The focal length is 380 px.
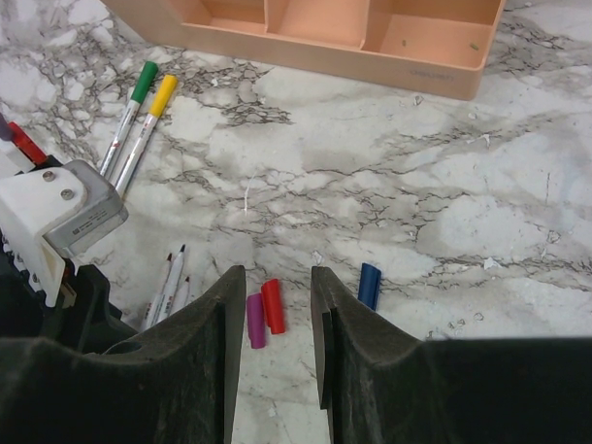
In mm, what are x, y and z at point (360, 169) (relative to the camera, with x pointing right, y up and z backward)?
(50, 41, -300)

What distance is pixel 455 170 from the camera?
0.278 metres

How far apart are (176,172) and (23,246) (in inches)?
6.70

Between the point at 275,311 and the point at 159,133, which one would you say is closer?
the point at 275,311

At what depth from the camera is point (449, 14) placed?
29.0 cm

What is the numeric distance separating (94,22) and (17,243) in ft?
1.064

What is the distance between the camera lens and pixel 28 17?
0.455 metres

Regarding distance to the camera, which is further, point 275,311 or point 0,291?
point 275,311

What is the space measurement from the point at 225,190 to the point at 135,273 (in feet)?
0.374

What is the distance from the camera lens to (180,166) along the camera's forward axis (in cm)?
35.2

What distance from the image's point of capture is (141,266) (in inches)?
13.66

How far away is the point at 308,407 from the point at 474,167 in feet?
0.701

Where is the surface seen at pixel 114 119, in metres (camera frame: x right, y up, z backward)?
(-0.185, 0.103, -0.387)

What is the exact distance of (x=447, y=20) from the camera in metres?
0.296

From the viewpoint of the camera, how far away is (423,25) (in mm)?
301

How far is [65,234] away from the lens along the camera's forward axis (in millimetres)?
187

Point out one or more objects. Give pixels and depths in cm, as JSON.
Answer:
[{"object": "blue cap", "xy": [369, 285], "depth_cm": 27.4}, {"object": "red cap", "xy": [273, 305], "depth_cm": 29.3}, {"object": "purple cap", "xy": [255, 320], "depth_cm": 29.5}]

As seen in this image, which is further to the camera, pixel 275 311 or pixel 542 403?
pixel 275 311
